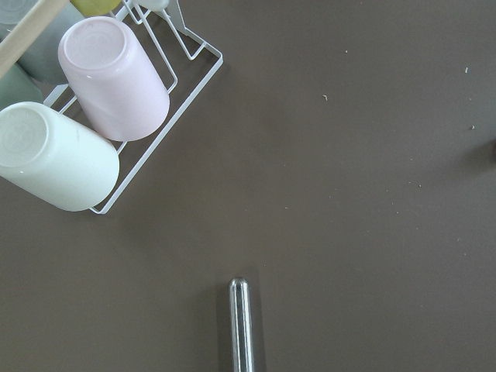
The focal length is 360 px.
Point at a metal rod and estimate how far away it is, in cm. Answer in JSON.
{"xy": [238, 286], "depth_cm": 37.9}
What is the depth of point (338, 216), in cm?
40.6
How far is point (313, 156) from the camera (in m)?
0.414
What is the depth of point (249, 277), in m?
0.396
